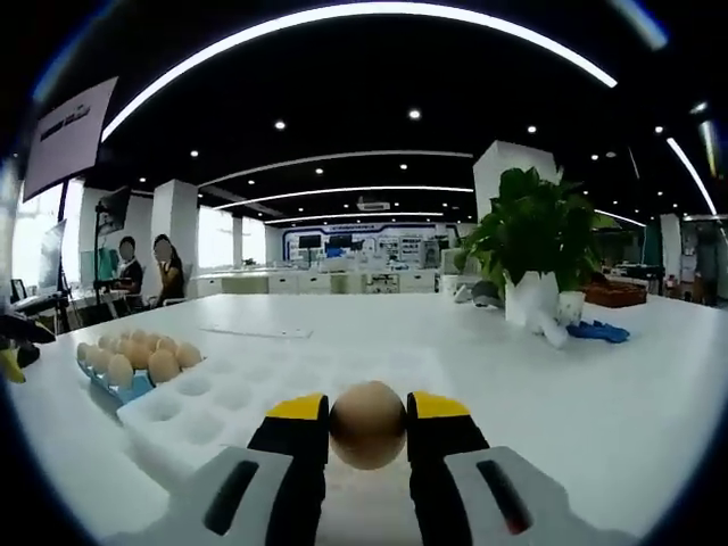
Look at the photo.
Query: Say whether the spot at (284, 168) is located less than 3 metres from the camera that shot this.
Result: No
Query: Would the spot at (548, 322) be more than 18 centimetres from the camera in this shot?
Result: Yes
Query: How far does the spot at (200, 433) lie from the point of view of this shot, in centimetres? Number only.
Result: 11.9
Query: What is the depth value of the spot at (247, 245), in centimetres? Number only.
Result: 571.5
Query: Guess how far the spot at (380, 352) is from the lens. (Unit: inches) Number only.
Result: 12.3
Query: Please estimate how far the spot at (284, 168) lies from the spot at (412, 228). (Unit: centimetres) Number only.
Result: 346.9
